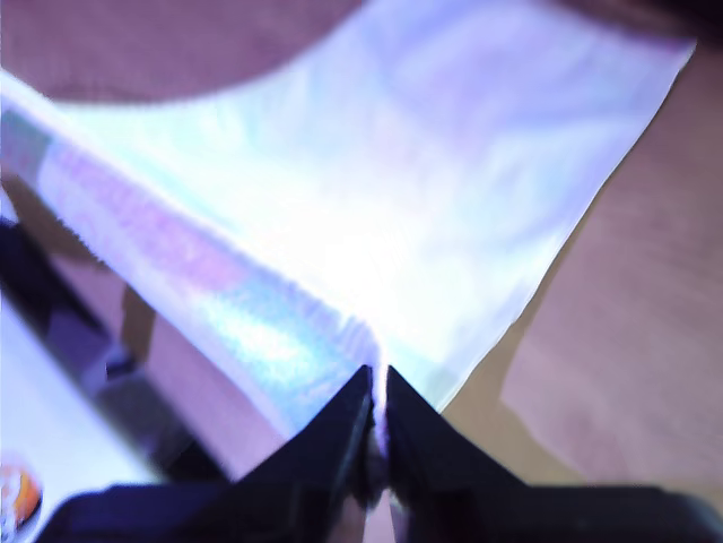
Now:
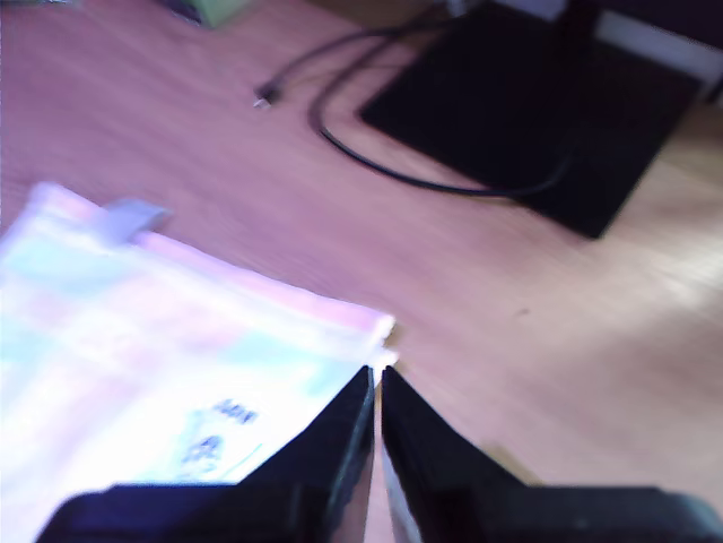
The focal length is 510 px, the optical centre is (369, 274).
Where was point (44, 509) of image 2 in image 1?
[377, 246]
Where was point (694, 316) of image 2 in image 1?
out of view
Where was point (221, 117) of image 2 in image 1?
out of view
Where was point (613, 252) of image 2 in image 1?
out of view
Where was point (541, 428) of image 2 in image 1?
out of view
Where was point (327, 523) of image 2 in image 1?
on the gripper
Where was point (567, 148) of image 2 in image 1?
out of view
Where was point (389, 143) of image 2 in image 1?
out of view
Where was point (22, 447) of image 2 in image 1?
[352, 206]
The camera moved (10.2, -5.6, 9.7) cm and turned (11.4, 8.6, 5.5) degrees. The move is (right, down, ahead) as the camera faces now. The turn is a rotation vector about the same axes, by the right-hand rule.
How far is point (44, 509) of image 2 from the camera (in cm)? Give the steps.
Same point in image 1: (377, 246)
Lens distortion: small
With the camera's turn undone = (377, 246) rotated by (-11.4, -8.6, -5.5) degrees = (302, 351)
Parallax in x = 302 - 44 = 258 px
Pixels from centre = 302 - 369 = -67 px
Depth = (focal length * move right - pixels from centre * move ahead) / parallax = (510 * 10.2 - (-67) * 9.7) / 258 = (5202 - (-649.9)) / 258 = 5851.9 / 258 = 22.7 cm
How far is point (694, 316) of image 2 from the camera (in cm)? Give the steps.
Same point in image 1: out of view, so can't triangulate
Estimated depth: about 27.6 cm
